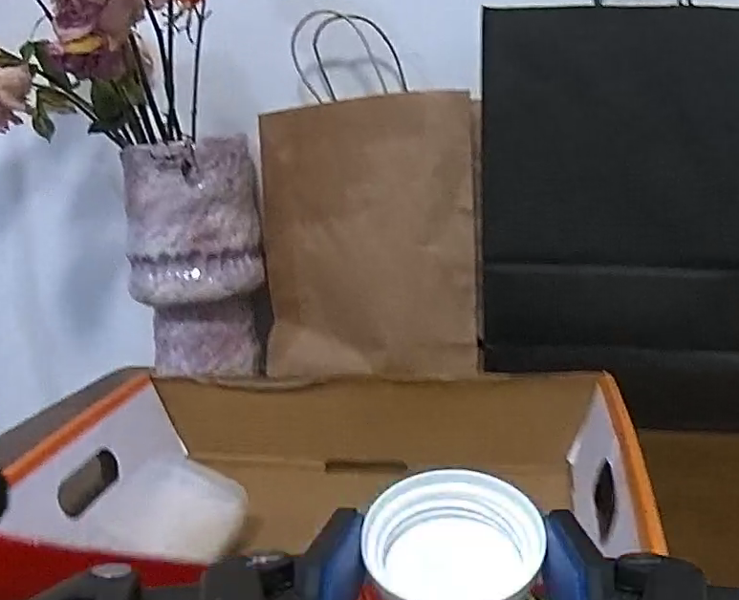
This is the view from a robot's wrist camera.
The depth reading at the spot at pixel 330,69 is 66.5 centimeters.
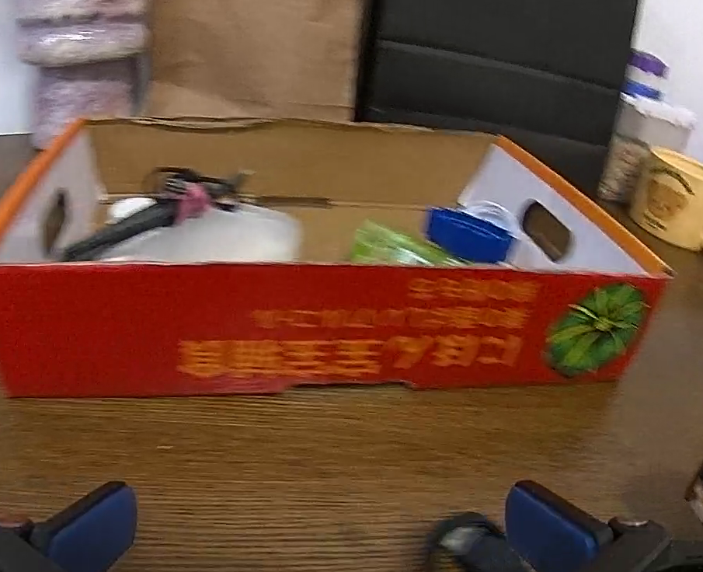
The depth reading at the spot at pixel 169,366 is 23.5 centimeters.
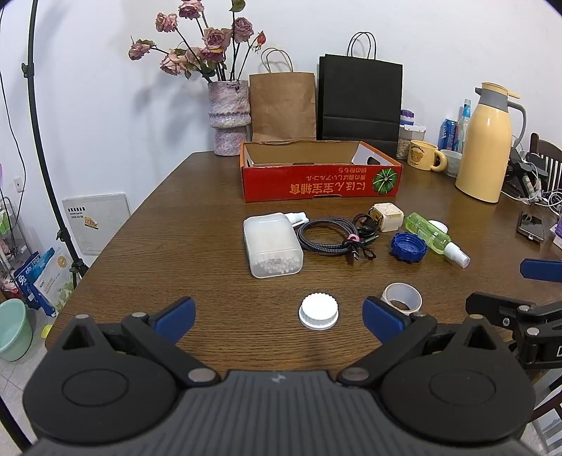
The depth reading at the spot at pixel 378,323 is 11.7 centimeters.
